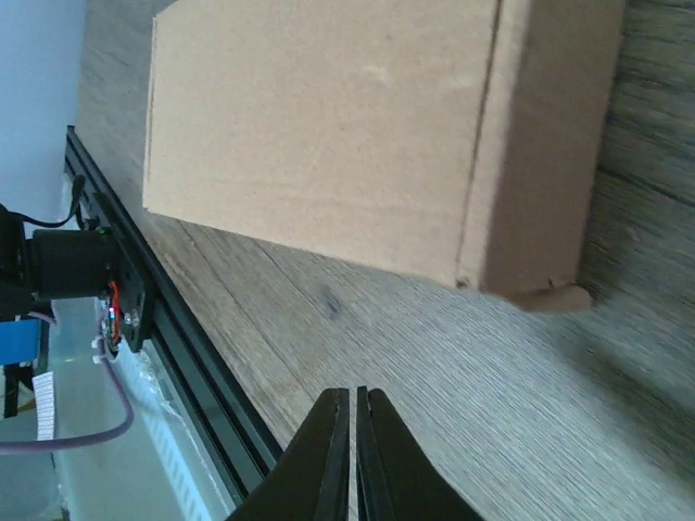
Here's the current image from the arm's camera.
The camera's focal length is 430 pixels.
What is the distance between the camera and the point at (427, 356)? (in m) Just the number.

0.148

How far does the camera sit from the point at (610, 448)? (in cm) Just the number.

10.7

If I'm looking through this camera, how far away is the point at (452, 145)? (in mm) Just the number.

79

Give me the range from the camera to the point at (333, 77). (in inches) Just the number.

4.1

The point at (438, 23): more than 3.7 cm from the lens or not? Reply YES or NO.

YES.

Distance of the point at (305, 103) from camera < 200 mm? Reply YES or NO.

YES.

